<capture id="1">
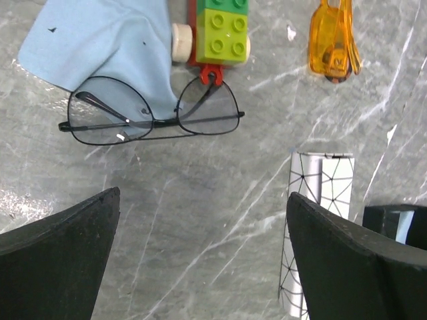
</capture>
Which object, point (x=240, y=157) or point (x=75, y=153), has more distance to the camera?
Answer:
point (x=240, y=157)
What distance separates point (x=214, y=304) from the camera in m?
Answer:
0.277 m
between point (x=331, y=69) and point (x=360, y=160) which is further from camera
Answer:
point (x=360, y=160)
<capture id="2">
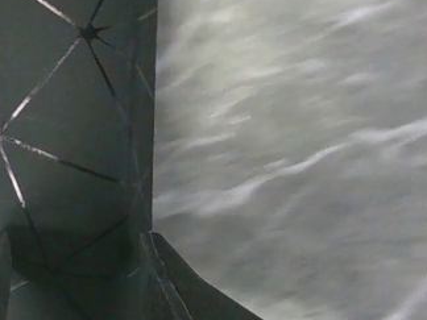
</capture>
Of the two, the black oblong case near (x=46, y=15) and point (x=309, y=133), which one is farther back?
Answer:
point (x=309, y=133)
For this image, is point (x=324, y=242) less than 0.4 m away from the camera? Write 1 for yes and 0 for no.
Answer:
1
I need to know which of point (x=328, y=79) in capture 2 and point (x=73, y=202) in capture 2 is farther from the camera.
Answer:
point (x=328, y=79) in capture 2
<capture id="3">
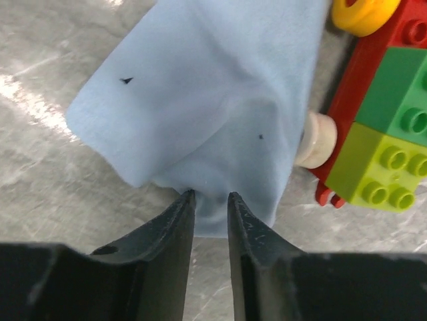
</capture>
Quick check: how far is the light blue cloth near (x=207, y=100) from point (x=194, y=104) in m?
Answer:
0.005 m
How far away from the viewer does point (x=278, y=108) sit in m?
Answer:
0.123 m
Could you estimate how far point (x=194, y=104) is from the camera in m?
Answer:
0.126 m
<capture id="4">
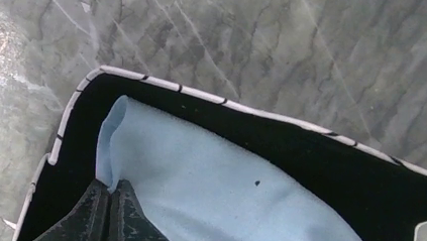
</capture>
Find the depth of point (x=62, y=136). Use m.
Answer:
0.144 m
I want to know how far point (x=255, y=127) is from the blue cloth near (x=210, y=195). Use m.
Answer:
0.030 m
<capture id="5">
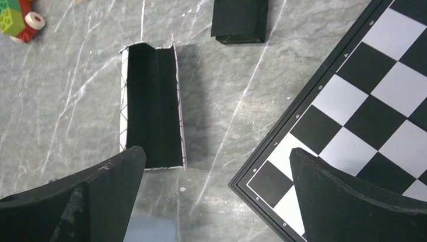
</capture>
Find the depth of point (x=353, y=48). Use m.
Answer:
0.230 m
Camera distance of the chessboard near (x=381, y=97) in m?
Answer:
0.217 m
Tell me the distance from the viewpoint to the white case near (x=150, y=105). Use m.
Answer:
0.331 m
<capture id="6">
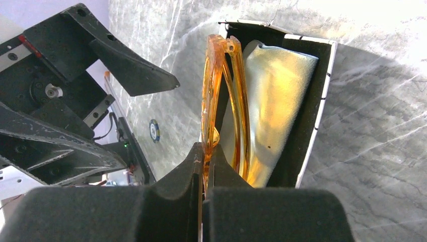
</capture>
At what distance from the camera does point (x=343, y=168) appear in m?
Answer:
0.119 m
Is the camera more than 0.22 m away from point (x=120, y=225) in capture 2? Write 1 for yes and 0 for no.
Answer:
0
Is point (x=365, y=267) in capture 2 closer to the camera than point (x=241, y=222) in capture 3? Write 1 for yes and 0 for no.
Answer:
0
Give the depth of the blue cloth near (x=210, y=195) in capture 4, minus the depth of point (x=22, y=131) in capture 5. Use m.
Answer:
-0.311 m
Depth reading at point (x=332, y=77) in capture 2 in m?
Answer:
0.167 m
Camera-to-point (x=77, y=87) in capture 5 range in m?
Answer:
0.418 m
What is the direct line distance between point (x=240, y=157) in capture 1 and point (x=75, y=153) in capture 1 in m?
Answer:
0.138 m
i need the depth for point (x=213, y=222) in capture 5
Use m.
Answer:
0.304 m
